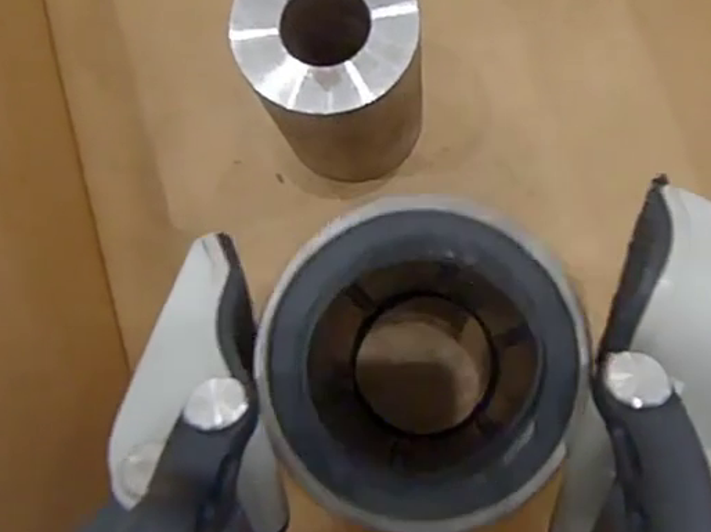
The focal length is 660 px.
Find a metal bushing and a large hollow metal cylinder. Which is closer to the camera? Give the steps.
Metal bushing: at (421, 368), depth ~ 16.2 cm
Large hollow metal cylinder: at (322, 24), depth ~ 13.7 cm
Comparison: 13.7 < 16.2
Closer to the camera: large hollow metal cylinder
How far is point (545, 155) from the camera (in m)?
0.173
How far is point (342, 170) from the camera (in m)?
0.163
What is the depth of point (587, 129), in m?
0.174
